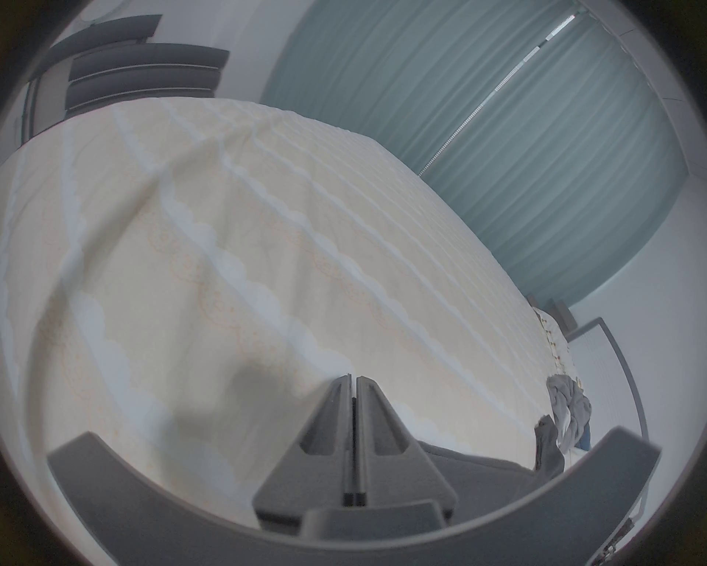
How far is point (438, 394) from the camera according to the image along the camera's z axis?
13.9 centimetres

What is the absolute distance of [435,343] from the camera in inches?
6.86

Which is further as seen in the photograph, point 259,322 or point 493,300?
point 493,300

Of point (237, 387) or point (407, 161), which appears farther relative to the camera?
point (407, 161)

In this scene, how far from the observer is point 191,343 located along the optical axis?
70mm

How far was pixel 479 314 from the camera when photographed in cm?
28.5

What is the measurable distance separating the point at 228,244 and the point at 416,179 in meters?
0.910

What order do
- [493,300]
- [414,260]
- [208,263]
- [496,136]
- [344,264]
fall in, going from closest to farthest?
[208,263], [344,264], [414,260], [493,300], [496,136]

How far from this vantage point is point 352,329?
13.0 cm

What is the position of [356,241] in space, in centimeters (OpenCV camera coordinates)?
(0.5, -4.3, 19.5)

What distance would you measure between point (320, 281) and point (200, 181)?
13.4cm

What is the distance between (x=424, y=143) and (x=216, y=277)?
4.768 feet

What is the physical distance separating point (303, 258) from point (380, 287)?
0.075 meters

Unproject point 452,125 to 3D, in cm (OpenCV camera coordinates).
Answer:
(64.6, -101.8, 92.3)

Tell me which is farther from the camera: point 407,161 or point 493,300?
point 407,161

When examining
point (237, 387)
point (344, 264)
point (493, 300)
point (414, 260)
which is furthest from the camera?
point (493, 300)

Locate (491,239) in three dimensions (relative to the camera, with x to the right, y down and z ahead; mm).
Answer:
(1009, -314, 1177)

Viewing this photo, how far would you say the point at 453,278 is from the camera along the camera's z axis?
29.9cm

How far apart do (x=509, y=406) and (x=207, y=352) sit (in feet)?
1.124

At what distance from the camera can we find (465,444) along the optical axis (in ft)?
0.396

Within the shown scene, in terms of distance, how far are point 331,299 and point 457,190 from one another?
4.547ft

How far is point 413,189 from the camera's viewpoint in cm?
57.1

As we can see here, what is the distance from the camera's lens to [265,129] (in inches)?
9.65
